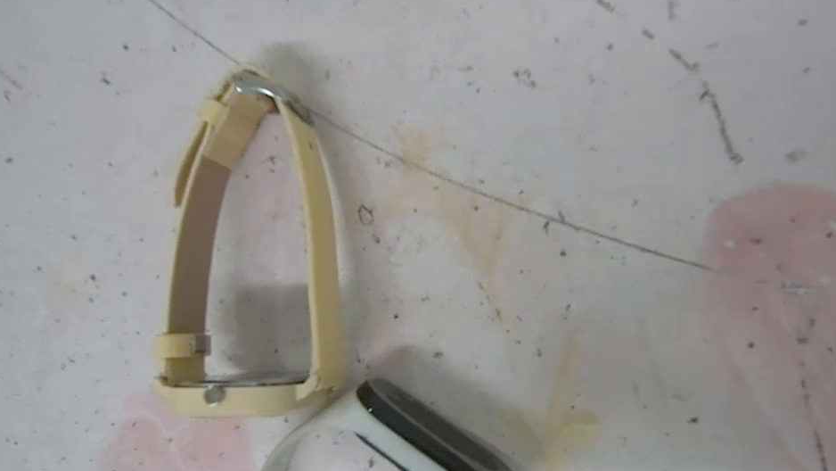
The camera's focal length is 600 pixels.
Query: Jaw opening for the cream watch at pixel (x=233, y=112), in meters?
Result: My estimate is 0.040 meters.
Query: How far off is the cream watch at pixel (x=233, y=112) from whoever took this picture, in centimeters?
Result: 14.5 centimeters, roughly.
